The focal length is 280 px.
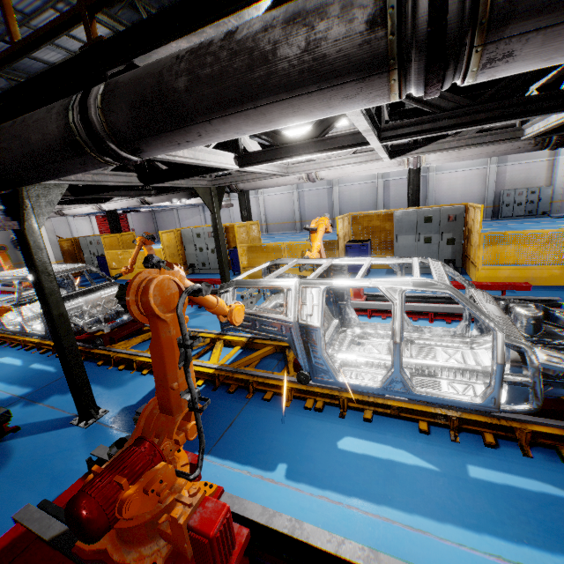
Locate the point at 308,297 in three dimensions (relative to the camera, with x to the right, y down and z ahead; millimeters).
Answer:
(336, 193, 3525)

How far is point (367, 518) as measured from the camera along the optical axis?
2.55m

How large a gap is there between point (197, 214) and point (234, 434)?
33156 mm

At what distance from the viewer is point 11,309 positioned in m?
5.84

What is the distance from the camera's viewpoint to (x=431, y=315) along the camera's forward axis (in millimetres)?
6168

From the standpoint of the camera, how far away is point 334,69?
123cm

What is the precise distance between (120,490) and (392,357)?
9.10ft

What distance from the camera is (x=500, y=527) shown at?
2.38 metres

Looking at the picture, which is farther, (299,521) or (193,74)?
(299,521)

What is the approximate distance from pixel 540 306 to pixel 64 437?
6896mm

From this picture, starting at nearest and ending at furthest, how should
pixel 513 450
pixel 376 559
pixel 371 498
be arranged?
pixel 376 559, pixel 371 498, pixel 513 450

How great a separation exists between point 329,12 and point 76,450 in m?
5.06

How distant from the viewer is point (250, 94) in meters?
1.41

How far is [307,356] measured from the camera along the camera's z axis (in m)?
3.64

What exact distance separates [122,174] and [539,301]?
8.49 meters

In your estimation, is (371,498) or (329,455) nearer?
(371,498)

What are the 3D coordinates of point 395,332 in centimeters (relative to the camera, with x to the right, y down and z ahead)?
(126, 56, 314)

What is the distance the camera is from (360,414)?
12.4ft

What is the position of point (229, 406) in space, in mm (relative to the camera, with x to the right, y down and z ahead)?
(-781, 1857, 4199)

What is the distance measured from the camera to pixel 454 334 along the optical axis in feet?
14.9

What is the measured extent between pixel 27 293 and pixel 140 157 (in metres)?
9.08

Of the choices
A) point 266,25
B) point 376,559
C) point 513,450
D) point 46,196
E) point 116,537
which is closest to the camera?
point 266,25

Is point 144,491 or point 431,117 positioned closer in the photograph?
point 144,491
